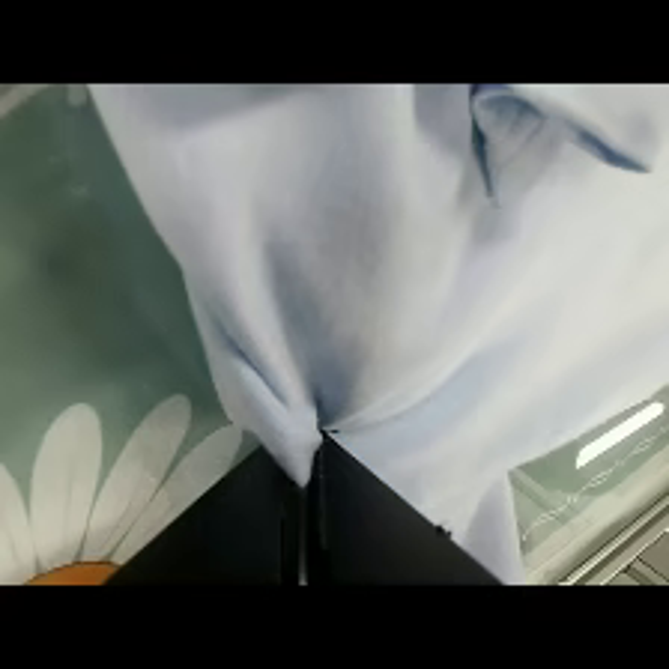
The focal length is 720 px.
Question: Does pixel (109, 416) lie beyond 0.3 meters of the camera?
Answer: no

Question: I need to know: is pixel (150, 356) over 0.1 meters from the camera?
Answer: yes

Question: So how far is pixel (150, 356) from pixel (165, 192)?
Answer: 0.03 meters

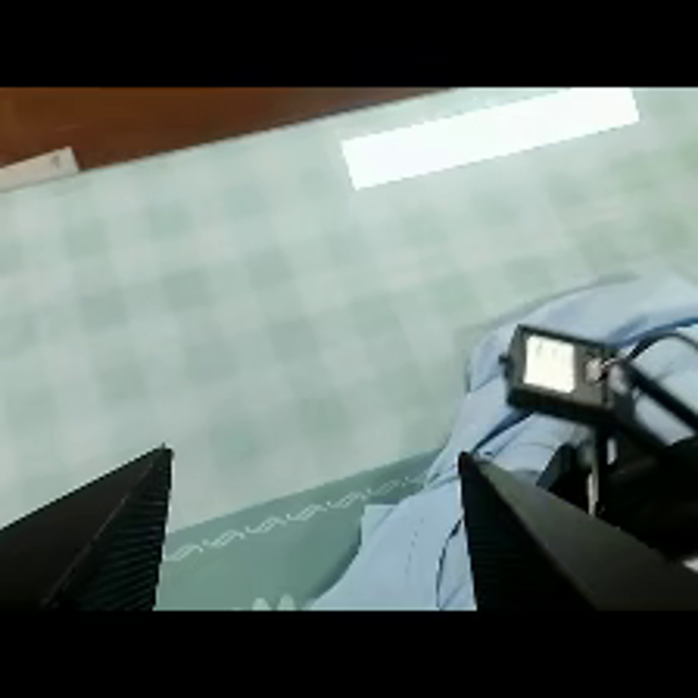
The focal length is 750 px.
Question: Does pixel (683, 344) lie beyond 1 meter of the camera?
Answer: no

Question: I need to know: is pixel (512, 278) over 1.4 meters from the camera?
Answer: no

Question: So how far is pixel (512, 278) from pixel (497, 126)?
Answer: 0.18 meters

